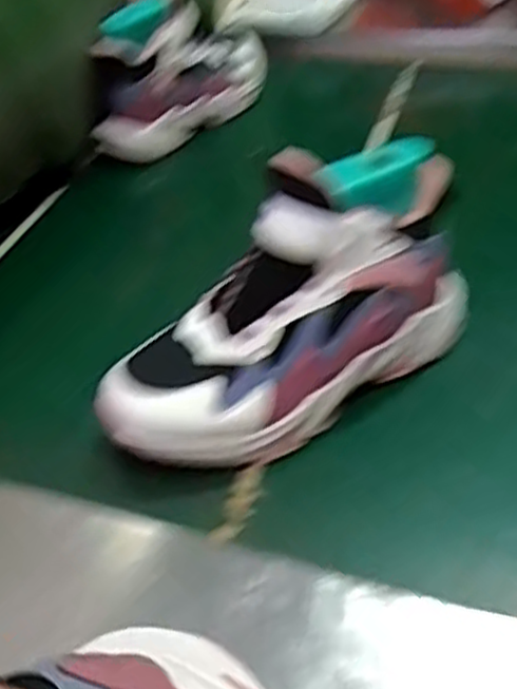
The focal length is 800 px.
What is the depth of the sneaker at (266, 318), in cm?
52.3
